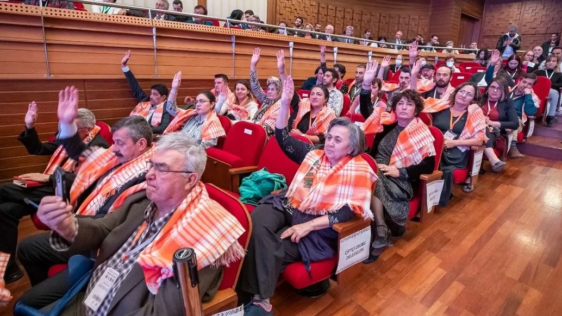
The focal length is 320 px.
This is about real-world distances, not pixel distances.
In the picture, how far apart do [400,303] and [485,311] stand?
1.18 feet

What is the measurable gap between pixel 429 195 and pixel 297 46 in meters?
3.28

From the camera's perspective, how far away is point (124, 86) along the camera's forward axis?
3158 mm

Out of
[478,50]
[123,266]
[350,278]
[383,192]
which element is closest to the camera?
[123,266]

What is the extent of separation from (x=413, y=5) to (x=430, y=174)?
840cm

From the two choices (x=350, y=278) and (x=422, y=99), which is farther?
(x=422, y=99)

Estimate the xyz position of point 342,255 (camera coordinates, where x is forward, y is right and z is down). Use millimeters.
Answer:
(1305, 255, 405)

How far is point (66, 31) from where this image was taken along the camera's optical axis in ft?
9.04

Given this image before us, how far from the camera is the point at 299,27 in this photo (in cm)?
613

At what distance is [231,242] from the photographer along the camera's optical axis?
93cm

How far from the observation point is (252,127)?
2.19m

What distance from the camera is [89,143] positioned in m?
1.76

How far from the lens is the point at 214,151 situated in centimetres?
219

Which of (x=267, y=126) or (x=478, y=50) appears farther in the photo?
(x=478, y=50)

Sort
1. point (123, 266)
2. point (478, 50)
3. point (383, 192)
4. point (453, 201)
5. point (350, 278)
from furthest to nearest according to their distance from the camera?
point (478, 50), point (453, 201), point (383, 192), point (350, 278), point (123, 266)

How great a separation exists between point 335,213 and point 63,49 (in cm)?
278

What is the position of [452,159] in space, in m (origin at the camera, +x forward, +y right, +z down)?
(2.32, 1.28, 0.01)

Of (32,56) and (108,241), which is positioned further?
(32,56)

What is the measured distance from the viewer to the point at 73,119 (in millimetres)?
1337

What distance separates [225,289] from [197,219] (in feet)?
0.77

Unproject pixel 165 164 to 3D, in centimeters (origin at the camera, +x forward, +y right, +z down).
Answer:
(100, -36, 2)

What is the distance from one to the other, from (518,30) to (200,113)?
31.4 feet

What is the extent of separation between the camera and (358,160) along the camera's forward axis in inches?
56.6
